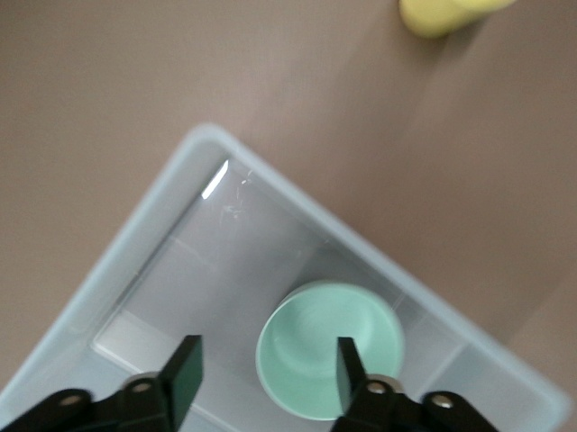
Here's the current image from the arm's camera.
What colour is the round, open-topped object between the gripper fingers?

Pale mint green

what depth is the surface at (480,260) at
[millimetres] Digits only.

337

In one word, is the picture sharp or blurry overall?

Blurry

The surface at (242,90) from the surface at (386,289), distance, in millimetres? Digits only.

225

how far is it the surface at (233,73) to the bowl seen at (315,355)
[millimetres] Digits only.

273

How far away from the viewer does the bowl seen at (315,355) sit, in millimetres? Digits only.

343

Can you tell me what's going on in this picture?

Two black gripper fingers reach over a translucent plastic bin holding a mint green cup, on a brownish surface with a yellow object near the top edge.

